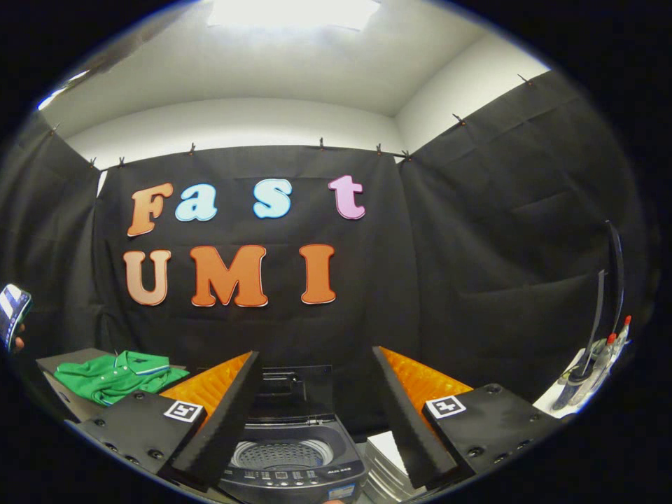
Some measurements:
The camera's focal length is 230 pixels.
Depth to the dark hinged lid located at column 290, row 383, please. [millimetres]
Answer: Depth: 542 mm.
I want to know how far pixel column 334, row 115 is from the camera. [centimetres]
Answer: I'd estimate 219.2 cm.
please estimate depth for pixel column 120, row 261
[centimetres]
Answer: Looks like 88.0 cm.
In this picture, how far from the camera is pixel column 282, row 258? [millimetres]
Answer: Somewhere near 1130 mm.
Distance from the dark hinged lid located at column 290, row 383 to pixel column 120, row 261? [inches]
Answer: About 48.3 in, straight-line.
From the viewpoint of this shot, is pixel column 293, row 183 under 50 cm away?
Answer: No
